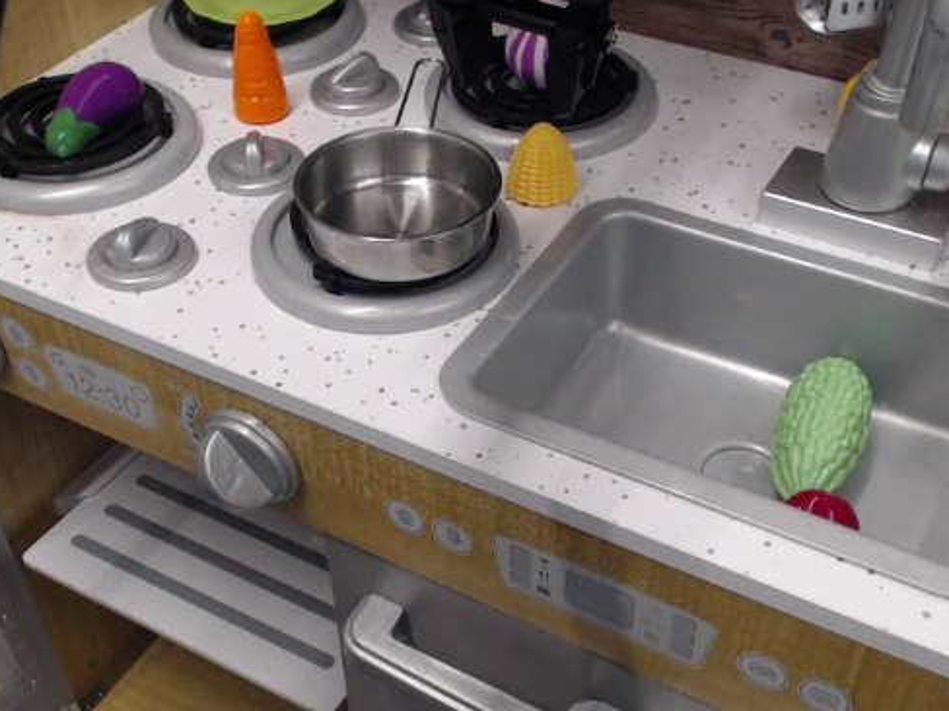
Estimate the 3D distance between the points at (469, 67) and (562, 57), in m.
0.067
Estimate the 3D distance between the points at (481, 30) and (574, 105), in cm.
6.6
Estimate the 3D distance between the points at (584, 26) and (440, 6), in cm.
7.3
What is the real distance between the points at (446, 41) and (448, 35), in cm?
0.5
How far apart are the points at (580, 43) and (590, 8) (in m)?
0.016
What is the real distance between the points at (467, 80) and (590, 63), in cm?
6.4
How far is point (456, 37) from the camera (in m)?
0.570
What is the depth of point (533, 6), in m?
0.548
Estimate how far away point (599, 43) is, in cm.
53.8
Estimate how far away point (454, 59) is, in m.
0.584
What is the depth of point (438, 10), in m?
0.560
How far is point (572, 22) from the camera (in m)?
0.533
